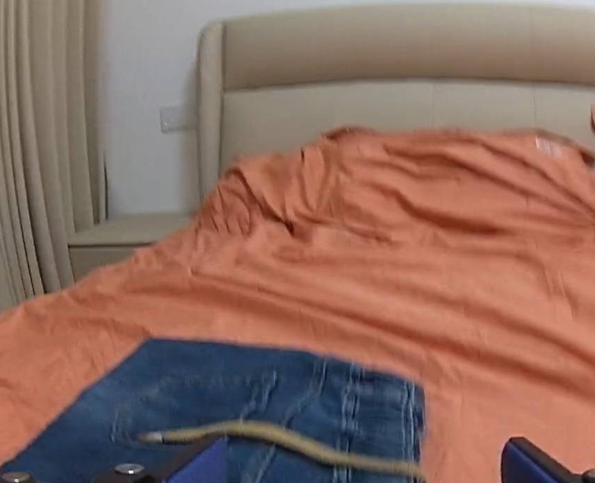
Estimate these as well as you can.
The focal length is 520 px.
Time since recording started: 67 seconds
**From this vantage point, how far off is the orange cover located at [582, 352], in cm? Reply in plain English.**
I'd say 50.3 cm.

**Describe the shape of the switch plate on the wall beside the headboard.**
The plate on the wall is rectangular.

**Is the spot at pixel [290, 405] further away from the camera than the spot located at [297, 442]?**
Yes

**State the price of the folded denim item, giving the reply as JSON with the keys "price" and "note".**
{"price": null, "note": "The price can't be told from the photo."}

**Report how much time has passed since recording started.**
67 seconds have passed since recording started.

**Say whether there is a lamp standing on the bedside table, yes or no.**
No, no lamp there.

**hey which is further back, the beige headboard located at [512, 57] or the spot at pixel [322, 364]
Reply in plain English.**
I'd go with the beige headboard located at [512, 57].

